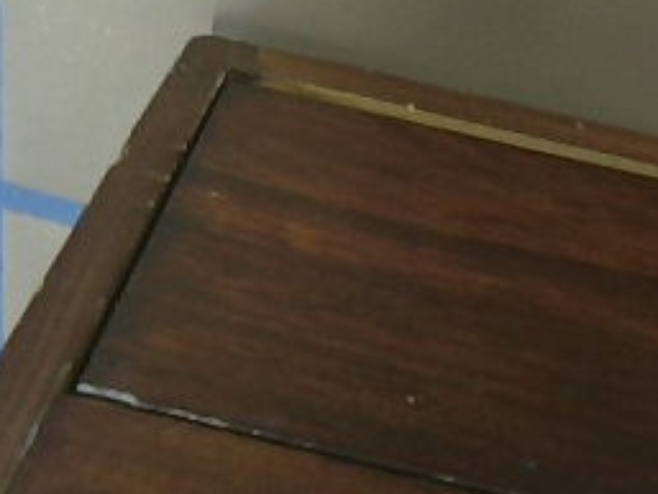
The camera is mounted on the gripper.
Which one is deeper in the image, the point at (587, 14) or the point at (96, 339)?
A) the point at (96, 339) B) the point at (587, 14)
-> B) the point at (587, 14)
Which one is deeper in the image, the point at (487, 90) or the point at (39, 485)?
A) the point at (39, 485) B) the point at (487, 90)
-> B) the point at (487, 90)
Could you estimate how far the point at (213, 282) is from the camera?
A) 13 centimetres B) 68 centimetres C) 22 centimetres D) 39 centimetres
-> C) 22 centimetres
